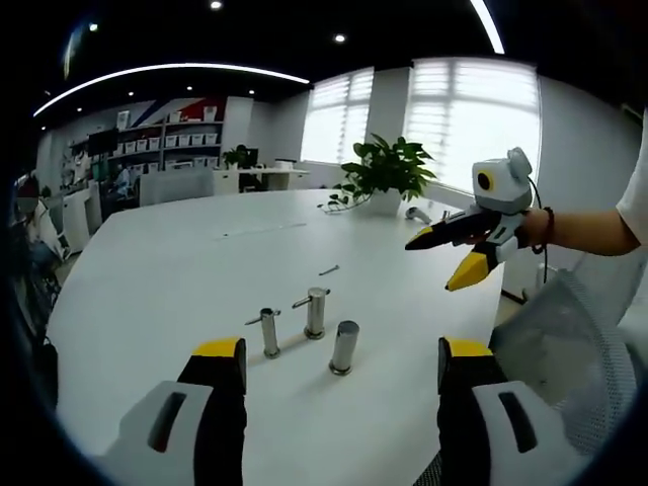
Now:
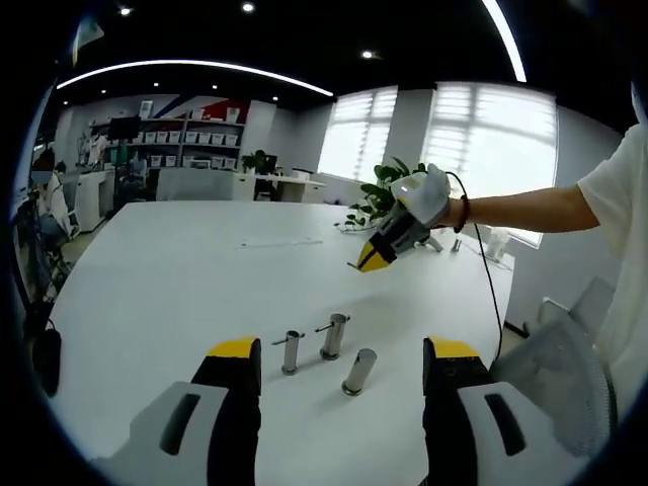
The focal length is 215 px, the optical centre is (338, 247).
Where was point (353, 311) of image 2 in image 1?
[334, 284]
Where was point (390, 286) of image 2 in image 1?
[377, 259]
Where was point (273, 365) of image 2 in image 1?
[254, 349]
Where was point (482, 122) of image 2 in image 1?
[462, 95]
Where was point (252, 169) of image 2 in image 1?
[234, 165]
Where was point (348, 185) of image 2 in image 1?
[332, 170]
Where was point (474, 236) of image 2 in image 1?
[463, 207]
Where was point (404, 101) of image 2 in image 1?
[381, 81]
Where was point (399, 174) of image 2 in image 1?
[379, 150]
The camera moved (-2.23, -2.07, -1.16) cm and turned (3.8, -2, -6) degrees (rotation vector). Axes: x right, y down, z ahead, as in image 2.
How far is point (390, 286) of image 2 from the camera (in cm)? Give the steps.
Match in image 1: (377, 259)
Lens distortion: small
Corrected for the turn = (377, 259) rotated by (-3.8, 2, 6) degrees = (383, 278)
Parallax in y = 278 − 286 = -8 px, too small to triangulate
Depth by eye ≈ 49.5 cm
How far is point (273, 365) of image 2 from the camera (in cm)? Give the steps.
Match in image 1: (254, 349)
Lens distortion: too large to triangulate
Depth by eye ≈ 22.3 cm
